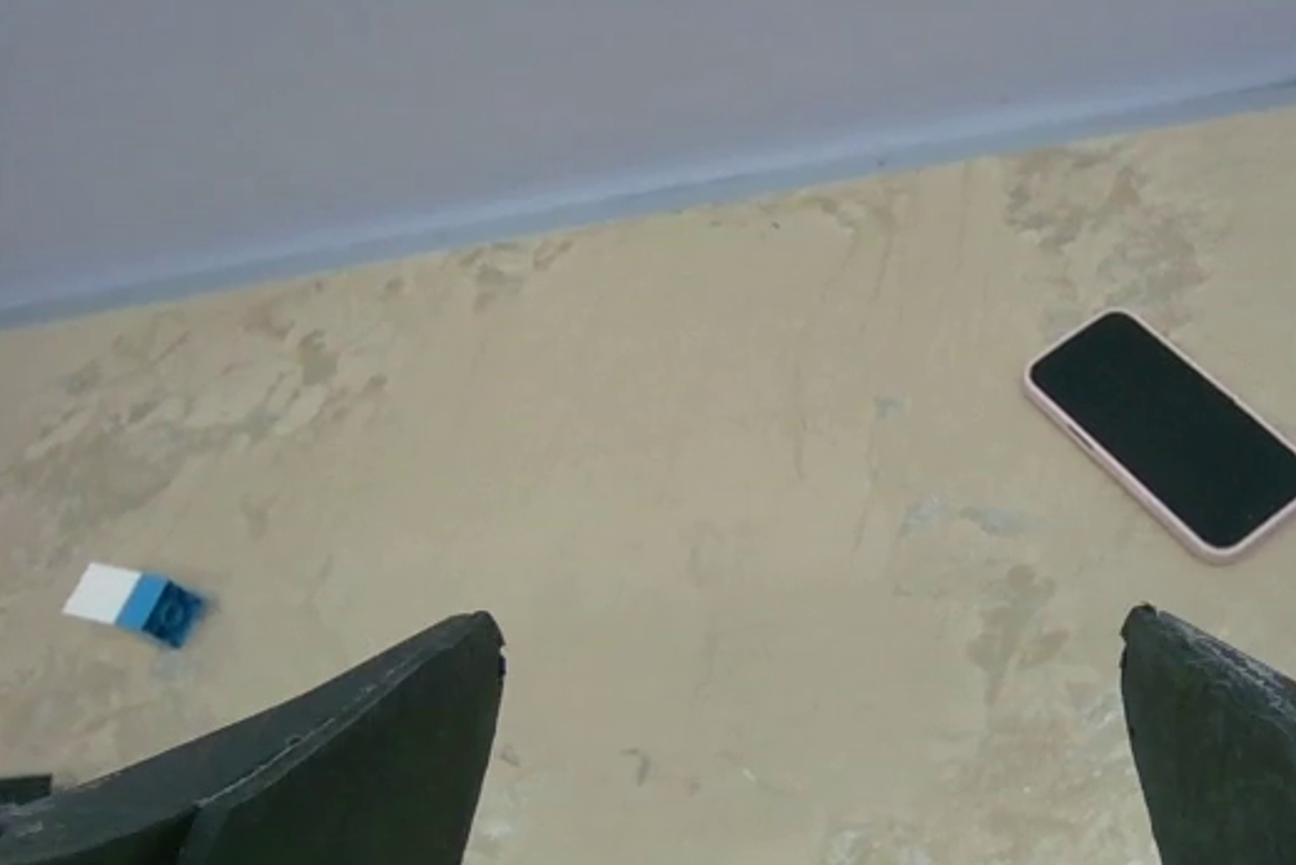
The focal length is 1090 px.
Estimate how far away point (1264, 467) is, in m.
0.539
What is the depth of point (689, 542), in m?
0.588
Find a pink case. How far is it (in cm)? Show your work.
Pixel: (1172, 430)
Opposite edges: (1069, 335), (1275, 530)
Apparent size = sqrt((1275 - 1069)**2 + (530 - 335)**2) = 284 px
Physical size ~ 15.1 cm
Distance = focal length * physical size / apparent size = 1090 * 15.1 / 284 = 58.0 cm
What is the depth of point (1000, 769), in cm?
50.1
